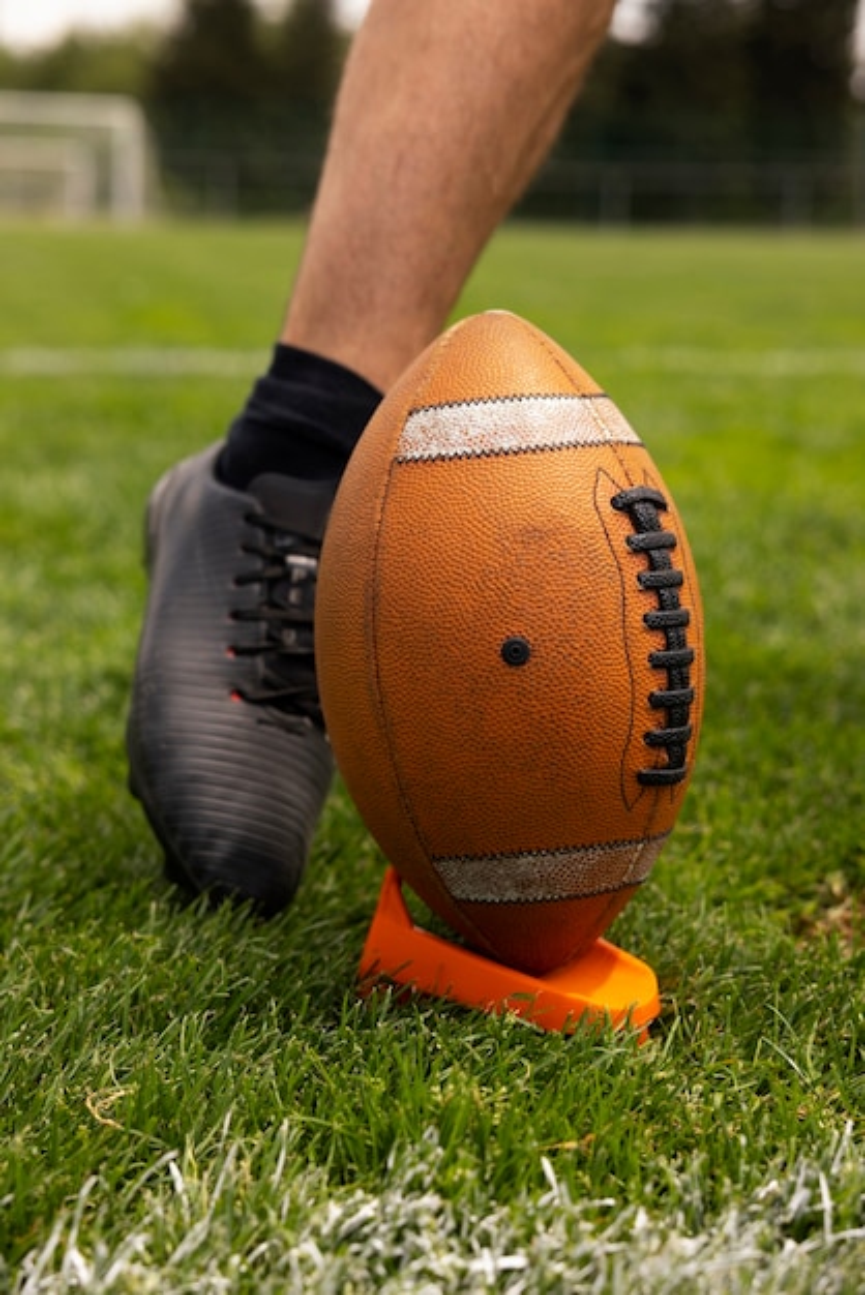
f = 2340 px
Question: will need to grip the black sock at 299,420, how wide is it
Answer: approximately 0.084 m

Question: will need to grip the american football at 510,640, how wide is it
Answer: approximately 0.156 m

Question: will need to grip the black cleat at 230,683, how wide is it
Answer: approximately 0.084 m

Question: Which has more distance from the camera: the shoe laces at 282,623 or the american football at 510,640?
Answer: the shoe laces

